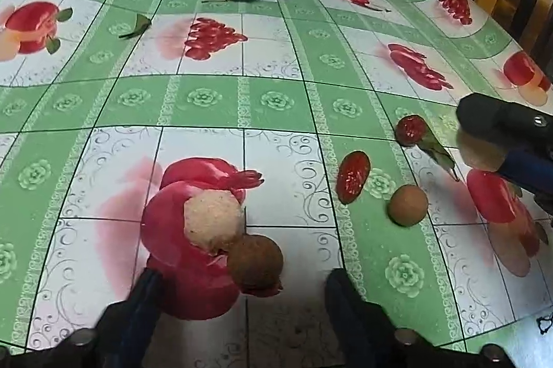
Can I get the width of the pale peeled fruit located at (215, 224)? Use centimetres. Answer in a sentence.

The pale peeled fruit located at (215, 224) measures 2.5 cm across.

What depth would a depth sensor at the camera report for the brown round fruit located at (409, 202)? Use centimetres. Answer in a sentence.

The estimated depth of the brown round fruit located at (409, 202) from the camera is 14.7 cm.

